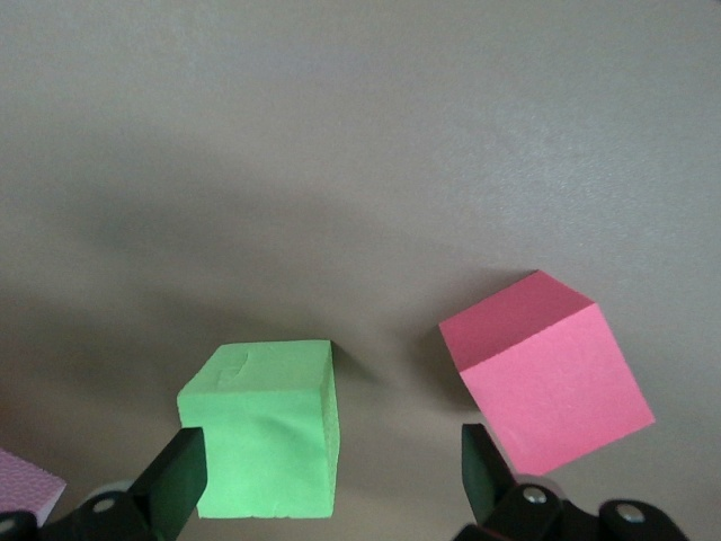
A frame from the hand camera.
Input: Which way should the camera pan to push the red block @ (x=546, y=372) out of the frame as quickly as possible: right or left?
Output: left
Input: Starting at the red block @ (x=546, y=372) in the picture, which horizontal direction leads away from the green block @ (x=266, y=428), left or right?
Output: right
